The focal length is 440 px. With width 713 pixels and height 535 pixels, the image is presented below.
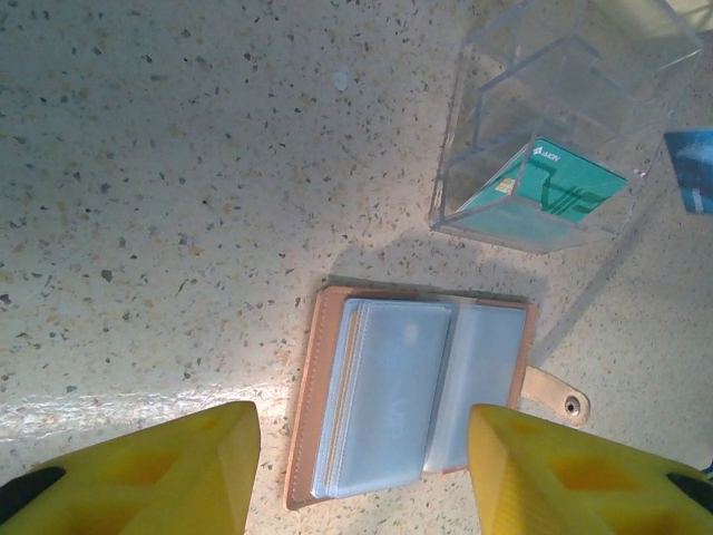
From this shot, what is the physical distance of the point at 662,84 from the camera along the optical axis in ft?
1.066

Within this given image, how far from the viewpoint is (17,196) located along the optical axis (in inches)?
5.05

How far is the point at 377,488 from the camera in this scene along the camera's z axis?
0.702 feet

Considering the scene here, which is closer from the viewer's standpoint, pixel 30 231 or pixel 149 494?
pixel 149 494

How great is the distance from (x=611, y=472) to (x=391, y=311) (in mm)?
138

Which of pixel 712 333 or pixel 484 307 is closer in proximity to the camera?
pixel 484 307

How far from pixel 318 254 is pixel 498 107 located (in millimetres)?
131

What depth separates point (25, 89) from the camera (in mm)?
125

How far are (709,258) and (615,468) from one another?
49.9 cm

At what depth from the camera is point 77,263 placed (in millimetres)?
140

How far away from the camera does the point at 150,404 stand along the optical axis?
0.160m

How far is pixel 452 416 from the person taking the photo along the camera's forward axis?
0.242 metres

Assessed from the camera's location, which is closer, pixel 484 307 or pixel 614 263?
pixel 484 307

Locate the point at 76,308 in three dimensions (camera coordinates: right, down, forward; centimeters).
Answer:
(-9.2, 1.4, 14.2)

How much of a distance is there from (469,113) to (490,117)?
0.016m

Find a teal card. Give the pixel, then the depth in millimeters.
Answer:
(546, 190), 216 millimeters

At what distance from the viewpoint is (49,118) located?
12.9 centimetres

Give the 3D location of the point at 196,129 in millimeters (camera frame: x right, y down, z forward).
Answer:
(-57, -48, 153)
